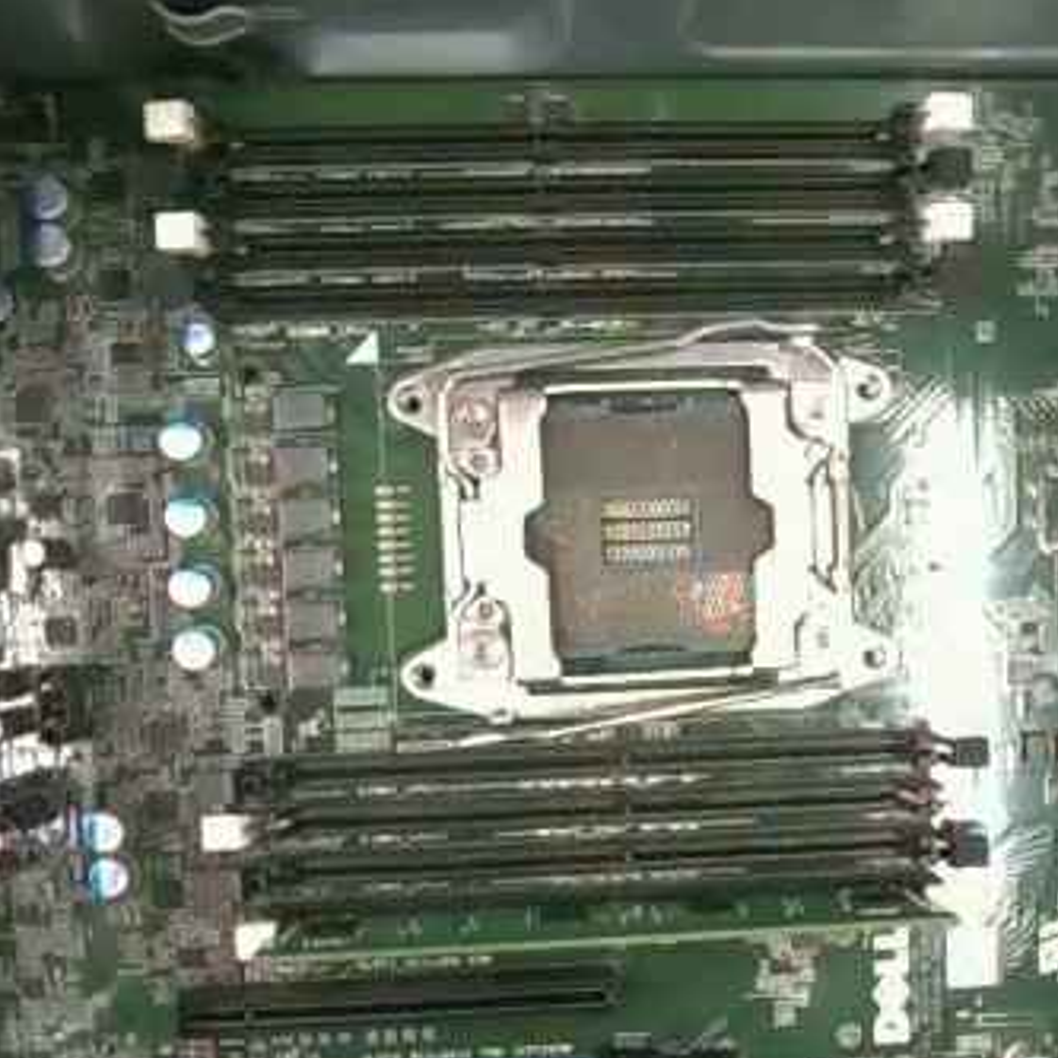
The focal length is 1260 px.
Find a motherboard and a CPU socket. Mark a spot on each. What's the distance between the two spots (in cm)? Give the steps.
Motherboard: at (522, 557), depth ~ 25.0 cm
CPU socket: at (643, 494), depth ~ 25.5 cm
Gap across the image ~ 2.8 cm
Depth gap = 25.5 - 25.0 = 0.5 cm
Distance = sqrt(gap across the image**2 + depth gap**2) = sqrt(2.8**2 + 0.5**2) = 2.8 cm
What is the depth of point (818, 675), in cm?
26.1
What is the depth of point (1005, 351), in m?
0.260
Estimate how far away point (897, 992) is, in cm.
27.1
